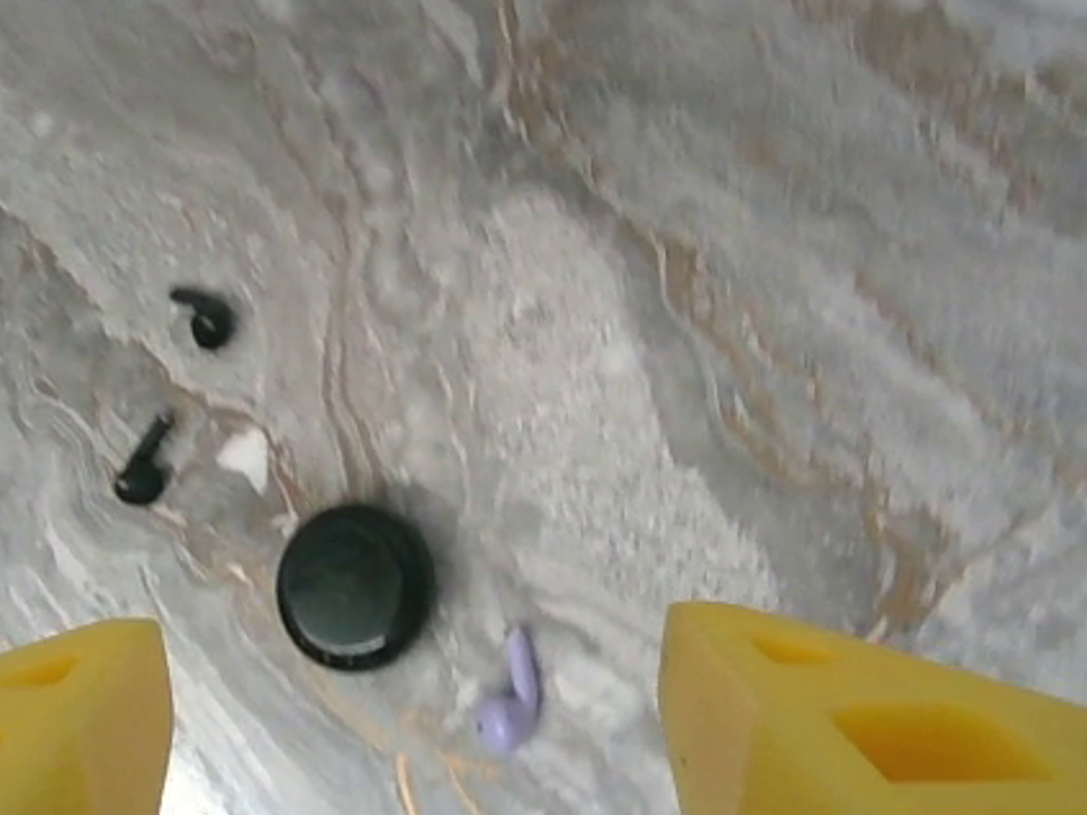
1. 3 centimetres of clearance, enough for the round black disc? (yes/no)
no
